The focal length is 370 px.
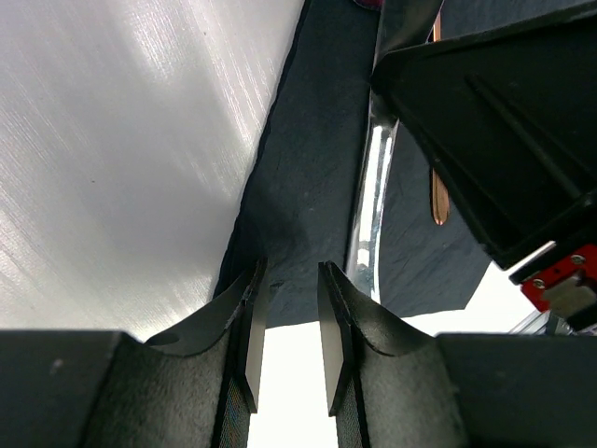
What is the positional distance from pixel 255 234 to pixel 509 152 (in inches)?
3.50

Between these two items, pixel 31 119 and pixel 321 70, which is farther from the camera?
pixel 321 70

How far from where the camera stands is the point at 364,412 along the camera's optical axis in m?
0.065

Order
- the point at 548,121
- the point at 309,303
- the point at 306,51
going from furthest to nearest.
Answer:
the point at 309,303 → the point at 306,51 → the point at 548,121

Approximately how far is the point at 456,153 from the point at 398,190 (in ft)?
0.194

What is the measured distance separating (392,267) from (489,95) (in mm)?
111

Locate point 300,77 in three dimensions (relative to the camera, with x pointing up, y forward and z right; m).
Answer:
(0.049, 0.121, 0.000)

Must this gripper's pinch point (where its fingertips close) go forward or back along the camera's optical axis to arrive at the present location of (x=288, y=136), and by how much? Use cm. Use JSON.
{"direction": "back", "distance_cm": 2.1}

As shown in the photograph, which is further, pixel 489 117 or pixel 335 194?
pixel 335 194

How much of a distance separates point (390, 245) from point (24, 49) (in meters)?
0.159

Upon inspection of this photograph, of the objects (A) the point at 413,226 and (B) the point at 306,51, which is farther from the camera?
(A) the point at 413,226

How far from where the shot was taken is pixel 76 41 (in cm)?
9.0

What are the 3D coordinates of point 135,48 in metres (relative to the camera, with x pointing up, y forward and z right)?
(0.047, 0.097, -0.044)

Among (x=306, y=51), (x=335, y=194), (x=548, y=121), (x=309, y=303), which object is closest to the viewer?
(x=548, y=121)

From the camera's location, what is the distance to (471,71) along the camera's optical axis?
0.345 feet

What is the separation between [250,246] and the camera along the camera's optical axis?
0.470 feet

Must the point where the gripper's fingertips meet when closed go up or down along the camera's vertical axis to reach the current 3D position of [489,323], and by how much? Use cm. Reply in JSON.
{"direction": "down", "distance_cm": 6.4}

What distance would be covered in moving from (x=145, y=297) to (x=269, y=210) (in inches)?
2.14

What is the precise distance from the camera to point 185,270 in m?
0.134

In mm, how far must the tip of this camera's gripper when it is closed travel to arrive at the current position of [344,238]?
31

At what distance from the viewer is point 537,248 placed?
88 mm

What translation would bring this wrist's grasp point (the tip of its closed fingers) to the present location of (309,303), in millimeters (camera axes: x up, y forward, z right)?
(-19, 26, 8)

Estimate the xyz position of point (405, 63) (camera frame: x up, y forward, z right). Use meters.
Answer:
(0.054, 0.121, 0.035)

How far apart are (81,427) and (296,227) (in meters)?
0.121

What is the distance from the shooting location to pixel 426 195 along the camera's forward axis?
0.181 m

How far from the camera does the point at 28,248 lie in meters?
0.105

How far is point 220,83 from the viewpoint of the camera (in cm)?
11.1
